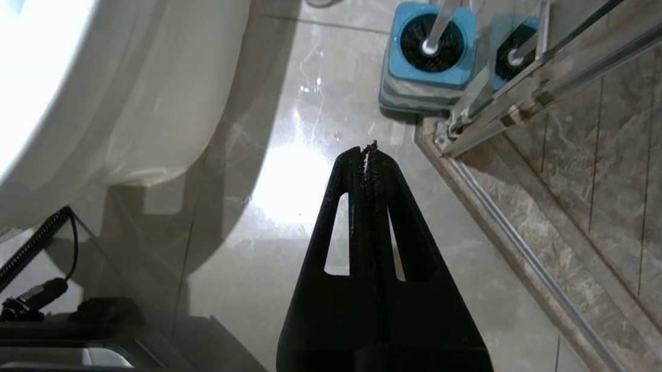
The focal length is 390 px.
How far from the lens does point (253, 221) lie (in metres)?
0.632

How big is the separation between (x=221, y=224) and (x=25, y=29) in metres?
0.429

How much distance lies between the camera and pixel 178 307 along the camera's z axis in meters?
0.624

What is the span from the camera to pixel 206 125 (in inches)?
24.30

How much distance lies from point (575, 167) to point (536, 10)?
0.372m

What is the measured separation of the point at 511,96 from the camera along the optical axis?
14.18 inches

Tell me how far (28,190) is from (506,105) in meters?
0.402

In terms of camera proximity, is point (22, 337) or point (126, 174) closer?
point (22, 337)

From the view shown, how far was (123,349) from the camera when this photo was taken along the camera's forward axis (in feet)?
1.250

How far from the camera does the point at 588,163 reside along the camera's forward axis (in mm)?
606

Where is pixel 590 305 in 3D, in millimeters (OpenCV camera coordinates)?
(378, 174, 568)

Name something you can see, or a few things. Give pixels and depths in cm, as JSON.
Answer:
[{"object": "brush holder", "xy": [426, 61], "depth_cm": 47.8}]

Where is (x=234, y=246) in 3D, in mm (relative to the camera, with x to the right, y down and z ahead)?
(-160, 97, 630)

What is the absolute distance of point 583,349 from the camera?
56.8cm

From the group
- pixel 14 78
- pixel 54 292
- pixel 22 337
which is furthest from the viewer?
pixel 54 292

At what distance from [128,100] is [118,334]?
242 millimetres

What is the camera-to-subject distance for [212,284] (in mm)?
625

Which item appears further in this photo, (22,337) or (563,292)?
(563,292)
